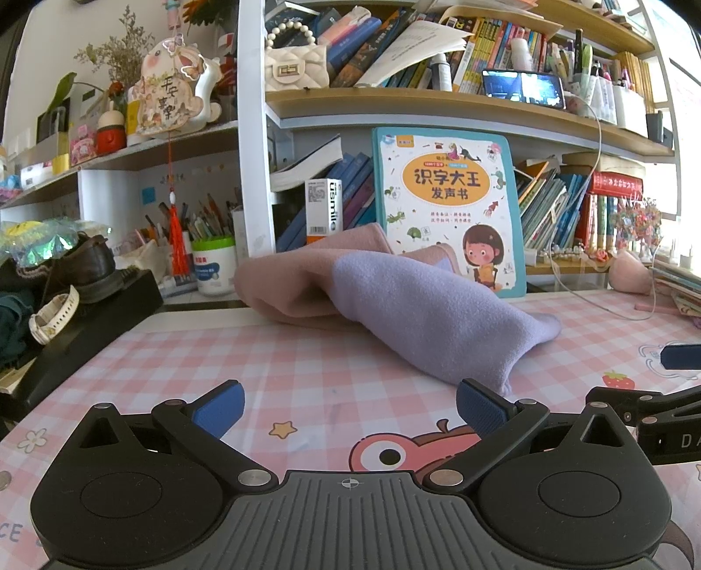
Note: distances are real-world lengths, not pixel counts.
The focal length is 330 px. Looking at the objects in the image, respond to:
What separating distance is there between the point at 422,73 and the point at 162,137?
0.474 m

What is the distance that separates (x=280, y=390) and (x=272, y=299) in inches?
4.62

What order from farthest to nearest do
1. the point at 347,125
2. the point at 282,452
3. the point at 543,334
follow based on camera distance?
the point at 347,125 → the point at 543,334 → the point at 282,452

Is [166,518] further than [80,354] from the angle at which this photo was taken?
No

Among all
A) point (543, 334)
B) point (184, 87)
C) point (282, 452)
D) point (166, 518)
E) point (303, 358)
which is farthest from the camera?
point (184, 87)

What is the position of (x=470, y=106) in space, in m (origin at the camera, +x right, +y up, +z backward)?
(0.200, 0.330, -0.454)

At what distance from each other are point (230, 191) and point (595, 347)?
77.5 cm

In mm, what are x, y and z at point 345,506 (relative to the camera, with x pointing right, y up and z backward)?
(-1, -37, -50)

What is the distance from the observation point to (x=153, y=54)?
35.6cm

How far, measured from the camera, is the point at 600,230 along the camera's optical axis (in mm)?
551

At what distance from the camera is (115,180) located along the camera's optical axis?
0.592 metres

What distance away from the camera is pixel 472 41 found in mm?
447

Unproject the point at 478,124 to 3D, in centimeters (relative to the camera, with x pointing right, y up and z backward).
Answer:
(24.6, 34.4, -53.2)

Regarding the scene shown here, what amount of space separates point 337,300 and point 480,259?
0.282 meters

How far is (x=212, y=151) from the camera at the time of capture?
65.3 centimetres

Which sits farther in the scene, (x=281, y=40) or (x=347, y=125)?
(x=347, y=125)

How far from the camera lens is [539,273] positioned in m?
0.513

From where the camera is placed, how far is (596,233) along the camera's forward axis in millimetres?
554

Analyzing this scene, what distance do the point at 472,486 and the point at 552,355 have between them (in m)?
0.310

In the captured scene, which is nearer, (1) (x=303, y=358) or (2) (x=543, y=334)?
(2) (x=543, y=334)

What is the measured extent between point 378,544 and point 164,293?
2.098 feet

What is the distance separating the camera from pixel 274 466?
7.41 inches

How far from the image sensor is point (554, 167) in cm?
56.2
